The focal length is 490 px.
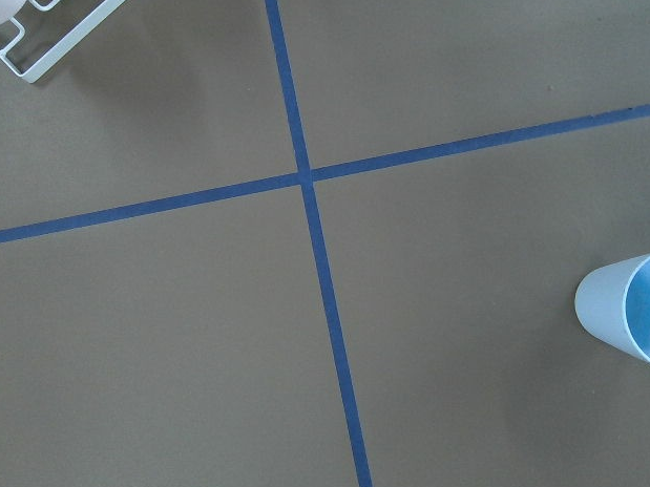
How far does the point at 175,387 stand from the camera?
37.8cm

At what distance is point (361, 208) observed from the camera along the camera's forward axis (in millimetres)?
385

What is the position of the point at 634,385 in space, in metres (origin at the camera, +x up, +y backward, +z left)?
(-0.110, -0.374, -0.239)

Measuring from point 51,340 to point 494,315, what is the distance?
34.5 centimetres

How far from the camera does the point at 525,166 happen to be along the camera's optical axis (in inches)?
15.17

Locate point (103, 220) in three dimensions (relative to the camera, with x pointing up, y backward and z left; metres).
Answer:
(0.018, -0.387, 0.175)

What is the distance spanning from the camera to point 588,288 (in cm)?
35.0

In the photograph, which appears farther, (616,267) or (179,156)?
(179,156)

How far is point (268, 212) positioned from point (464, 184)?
15.6cm

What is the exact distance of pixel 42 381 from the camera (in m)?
0.38

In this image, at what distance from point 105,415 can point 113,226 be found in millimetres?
147

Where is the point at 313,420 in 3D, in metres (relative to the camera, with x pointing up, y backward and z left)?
(-0.136, -0.376, 0.009)

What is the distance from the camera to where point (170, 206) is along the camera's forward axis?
1.270ft

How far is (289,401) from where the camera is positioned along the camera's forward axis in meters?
0.38

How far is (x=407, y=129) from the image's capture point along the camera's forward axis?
15.29 inches

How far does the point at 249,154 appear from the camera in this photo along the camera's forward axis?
38.9cm

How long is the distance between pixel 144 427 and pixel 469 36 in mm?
402

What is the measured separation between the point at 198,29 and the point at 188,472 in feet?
1.15

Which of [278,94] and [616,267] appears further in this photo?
[278,94]

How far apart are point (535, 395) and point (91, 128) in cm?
40.7
